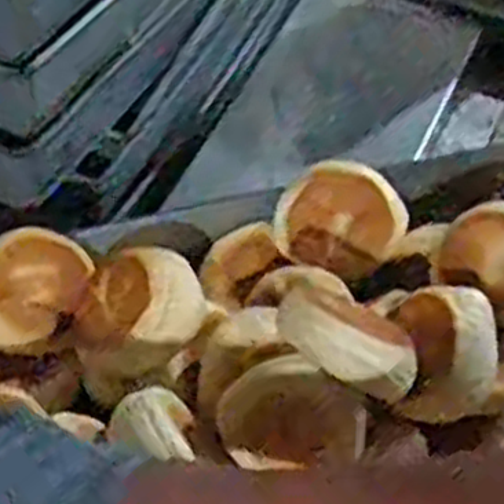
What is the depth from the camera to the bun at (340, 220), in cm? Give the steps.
Edges: (271, 222), (408, 222)
Actual size across the view ≈ 9.8 cm
Apparent size = 408 - 271 = 137 px
Focal length ≈ 1020 px
Distance from the camera = focal length * actual size / apparent size = 1020 * 9.8 / 137 = 73.0 cm
